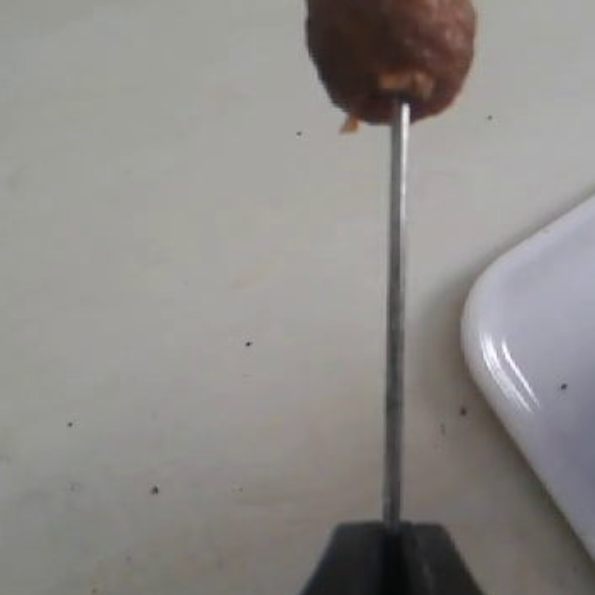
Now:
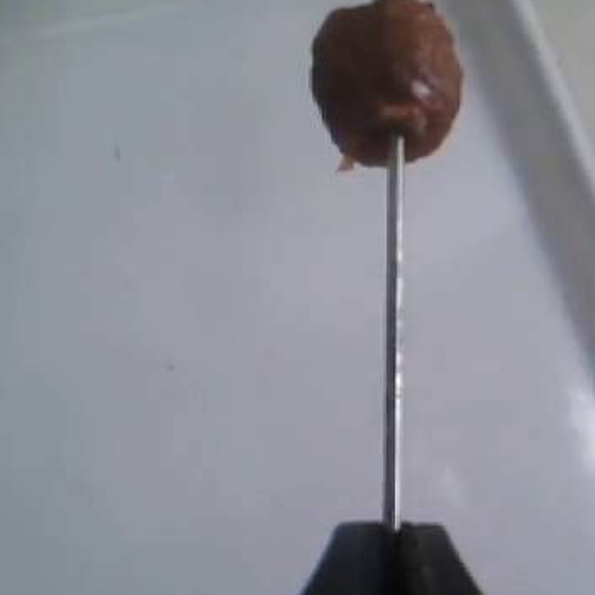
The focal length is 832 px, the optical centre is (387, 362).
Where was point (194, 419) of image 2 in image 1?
out of view
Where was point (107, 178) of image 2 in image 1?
out of view
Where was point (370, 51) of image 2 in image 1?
moved
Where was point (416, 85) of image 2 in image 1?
moved
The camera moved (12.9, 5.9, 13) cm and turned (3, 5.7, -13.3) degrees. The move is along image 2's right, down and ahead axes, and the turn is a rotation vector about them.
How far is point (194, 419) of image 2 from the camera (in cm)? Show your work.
Same point in image 1: out of view, so can't triangulate
Estimated depth ≈ 17.7 cm
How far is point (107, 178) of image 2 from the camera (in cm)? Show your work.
Same point in image 1: out of view, so can't triangulate
Estimated depth ≈ 17.9 cm
